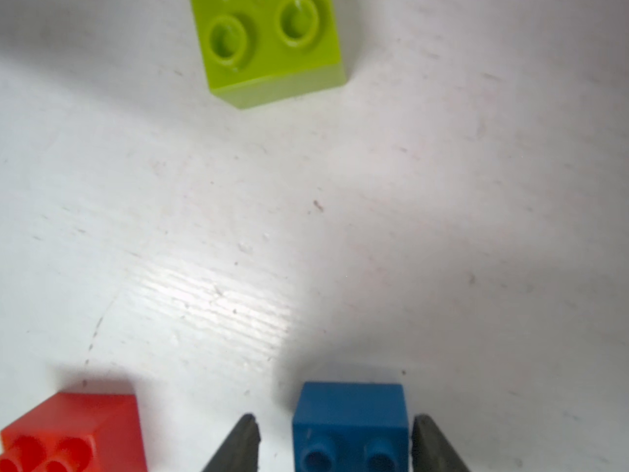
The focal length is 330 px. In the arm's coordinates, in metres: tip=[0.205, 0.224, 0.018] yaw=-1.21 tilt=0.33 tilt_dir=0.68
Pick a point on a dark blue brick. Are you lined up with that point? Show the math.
Dark blue brick: pixel (348, 422)
Spot straight below the gripper: (329, 435)
Error right in the image ≈ 0.006 m
Error up in the image ≈ 0.007 m
Image right, in the arm's axes = (cos(yaw), sin(yaw)) = (cos(-1.21), sin(-1.21)) = (0.353, -0.936)
Image up, in the arm's axes = (-sin(yaw), cos(yaw)) = (0.936, 0.353)
Move = error right * image right + error up * image up = 0.006 * (0.353, -0.936) + 0.007 * (0.936, 0.353) = (0.009, -0.003) m
New position = tip + move = (0.205, 0.224) + (0.009, -0.003) = (0.214, 0.221) m
Distance to move = sqrt(0.009^2 + (-0.003)^2) = 0.009 m
Lined up (within 0.02 m)? 0.009 < 0.02, so yes
